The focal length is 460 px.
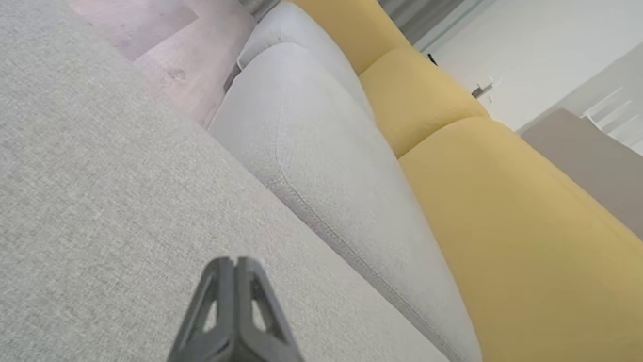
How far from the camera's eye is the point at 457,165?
1.471 m

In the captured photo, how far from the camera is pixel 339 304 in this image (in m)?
0.352

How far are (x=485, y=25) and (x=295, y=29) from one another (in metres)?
1.532

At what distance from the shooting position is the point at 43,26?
0.276m

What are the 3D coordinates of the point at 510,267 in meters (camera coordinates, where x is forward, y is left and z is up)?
(1.030, -0.388, -0.182)

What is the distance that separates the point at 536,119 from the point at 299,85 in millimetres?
1231

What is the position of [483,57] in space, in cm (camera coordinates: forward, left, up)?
(267.6, -82.2, 63.6)

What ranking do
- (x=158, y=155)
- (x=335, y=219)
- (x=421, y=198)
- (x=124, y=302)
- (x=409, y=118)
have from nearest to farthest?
(x=124, y=302)
(x=158, y=155)
(x=335, y=219)
(x=421, y=198)
(x=409, y=118)

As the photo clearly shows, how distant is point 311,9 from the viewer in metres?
2.703

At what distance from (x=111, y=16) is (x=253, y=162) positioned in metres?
1.020

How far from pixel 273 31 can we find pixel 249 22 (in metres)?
1.463

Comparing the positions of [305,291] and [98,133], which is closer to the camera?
[98,133]

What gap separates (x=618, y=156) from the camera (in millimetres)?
1530

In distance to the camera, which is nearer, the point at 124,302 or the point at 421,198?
the point at 124,302

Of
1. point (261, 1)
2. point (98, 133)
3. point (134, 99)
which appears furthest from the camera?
point (261, 1)

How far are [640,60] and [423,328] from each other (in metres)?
1.626

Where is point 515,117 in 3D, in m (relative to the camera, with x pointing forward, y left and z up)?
(2.036, -0.754, 0.245)

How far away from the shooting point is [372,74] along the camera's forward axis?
8.522 ft

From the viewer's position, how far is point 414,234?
87.2 centimetres

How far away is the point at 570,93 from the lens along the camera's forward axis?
1.917 meters

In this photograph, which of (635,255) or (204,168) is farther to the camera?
(635,255)

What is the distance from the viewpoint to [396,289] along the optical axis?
681mm

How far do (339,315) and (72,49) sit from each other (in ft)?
0.851
